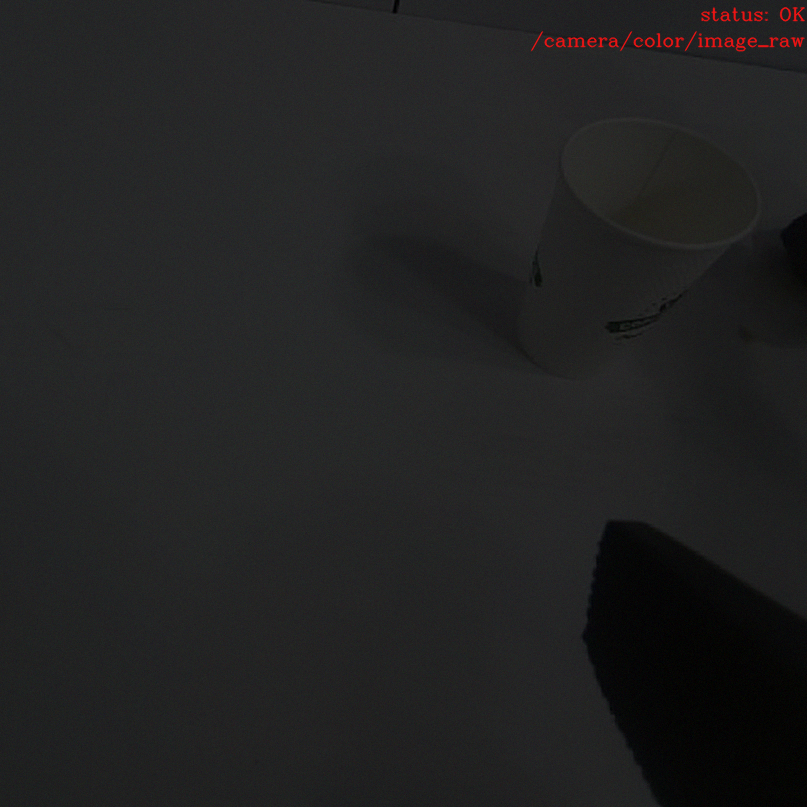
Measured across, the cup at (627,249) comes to 86 millimetres.
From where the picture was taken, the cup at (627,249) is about 382 millimetres away.
